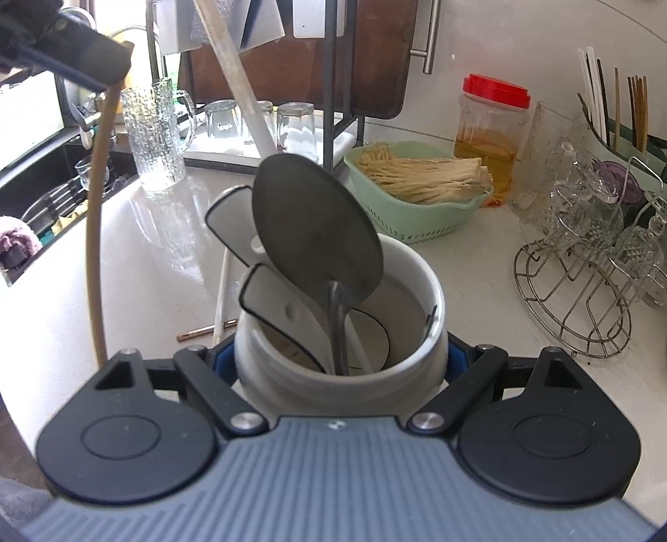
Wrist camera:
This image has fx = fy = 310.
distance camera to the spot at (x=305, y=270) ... 8.8 cm.
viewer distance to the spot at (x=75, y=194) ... 49.6 cm.
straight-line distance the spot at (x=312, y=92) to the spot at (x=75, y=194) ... 56.2 cm.
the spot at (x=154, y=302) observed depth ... 25.2 cm.
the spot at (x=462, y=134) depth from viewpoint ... 36.5 cm.
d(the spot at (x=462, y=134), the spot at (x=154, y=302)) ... 41.1 cm.
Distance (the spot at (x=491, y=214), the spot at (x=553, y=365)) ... 35.0 cm.
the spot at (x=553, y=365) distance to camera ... 7.3 cm.
